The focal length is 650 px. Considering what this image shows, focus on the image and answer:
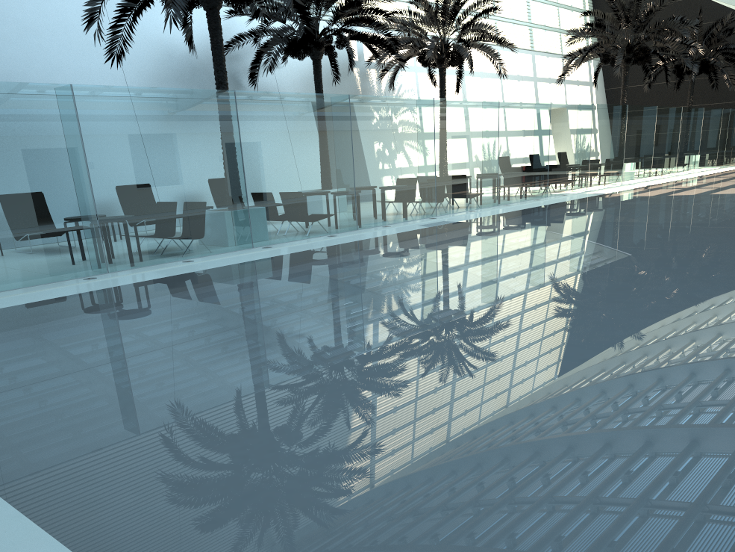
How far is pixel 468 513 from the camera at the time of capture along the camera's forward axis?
275 centimetres

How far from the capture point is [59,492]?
3169 mm

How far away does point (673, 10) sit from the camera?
3591 centimetres

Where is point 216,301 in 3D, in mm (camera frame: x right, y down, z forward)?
(-1803, 307, 7836)

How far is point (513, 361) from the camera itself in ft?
16.0

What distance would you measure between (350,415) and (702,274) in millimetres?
5583

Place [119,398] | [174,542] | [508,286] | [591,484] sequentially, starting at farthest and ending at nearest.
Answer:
[508,286], [119,398], [591,484], [174,542]

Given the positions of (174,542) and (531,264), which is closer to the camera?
(174,542)

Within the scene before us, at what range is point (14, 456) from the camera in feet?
12.0

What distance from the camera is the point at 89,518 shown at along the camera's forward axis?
2888 mm

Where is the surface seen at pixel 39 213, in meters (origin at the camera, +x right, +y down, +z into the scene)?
(-4.61, -0.85, 9.50)

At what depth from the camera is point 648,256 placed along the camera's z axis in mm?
9202

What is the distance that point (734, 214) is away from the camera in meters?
13.7

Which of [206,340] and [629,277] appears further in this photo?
[629,277]

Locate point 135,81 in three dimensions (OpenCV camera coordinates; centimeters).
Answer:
(-589, -482, 1778)

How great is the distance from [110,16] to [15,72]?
10.1 ft

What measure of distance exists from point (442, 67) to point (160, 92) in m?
14.3

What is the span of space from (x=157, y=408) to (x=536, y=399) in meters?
2.52

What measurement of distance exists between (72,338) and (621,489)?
5404 mm

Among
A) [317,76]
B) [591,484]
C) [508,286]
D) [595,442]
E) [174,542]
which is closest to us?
[174,542]

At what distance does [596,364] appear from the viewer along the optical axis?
471 centimetres

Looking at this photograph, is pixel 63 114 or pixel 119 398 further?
pixel 63 114

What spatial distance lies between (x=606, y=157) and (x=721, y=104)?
15559 mm
